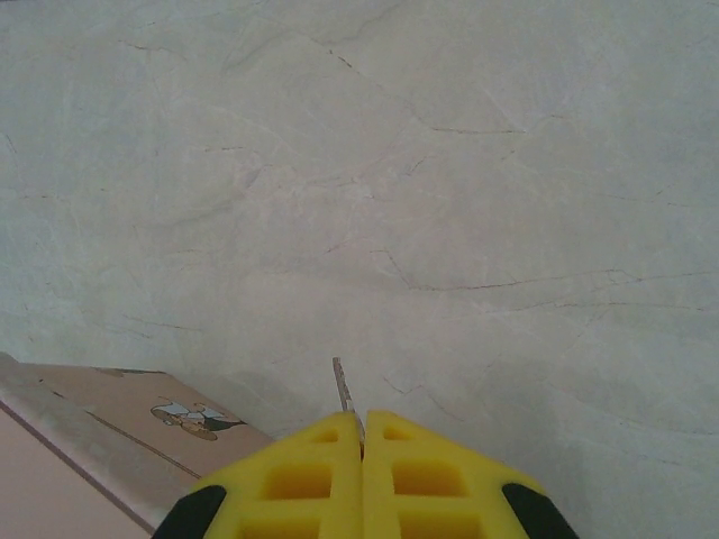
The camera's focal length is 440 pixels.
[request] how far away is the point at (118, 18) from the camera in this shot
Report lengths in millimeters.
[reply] 275 mm
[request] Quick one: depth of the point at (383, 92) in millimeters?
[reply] 201 mm
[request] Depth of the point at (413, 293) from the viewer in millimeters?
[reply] 173 mm
